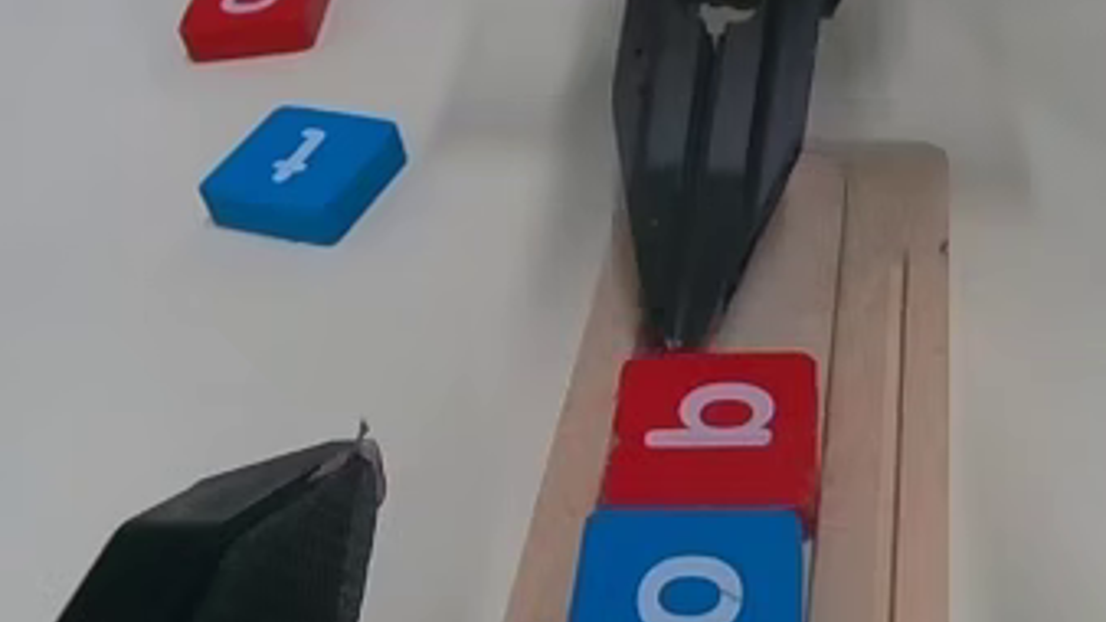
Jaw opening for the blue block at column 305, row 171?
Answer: 3.2 centimeters.
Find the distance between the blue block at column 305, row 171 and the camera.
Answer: 24.5 centimeters.
